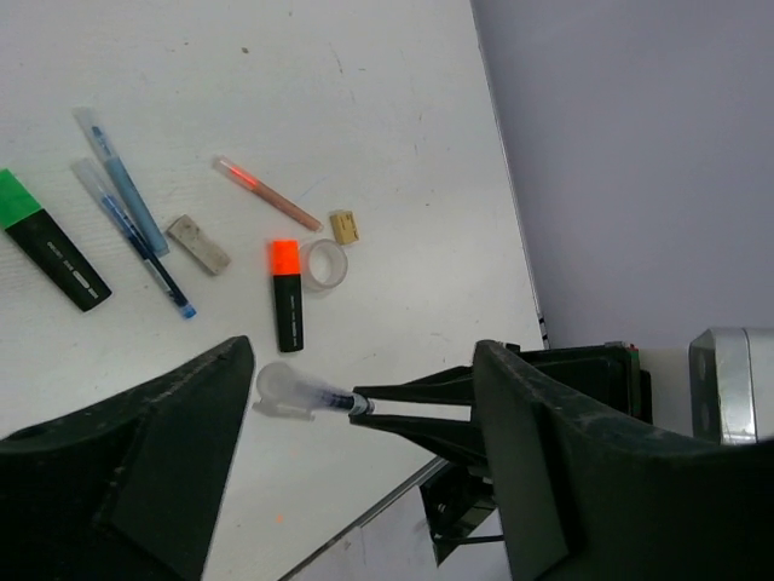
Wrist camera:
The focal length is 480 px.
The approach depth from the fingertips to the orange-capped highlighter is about 22.3 cm.
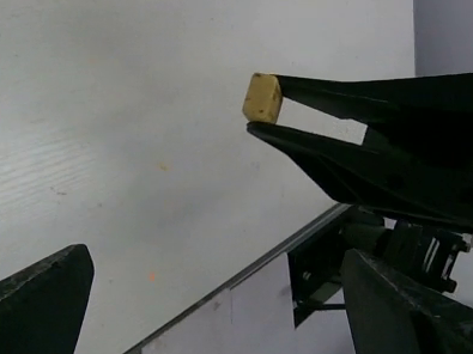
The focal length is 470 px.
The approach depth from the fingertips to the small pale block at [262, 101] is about 10.4 cm.
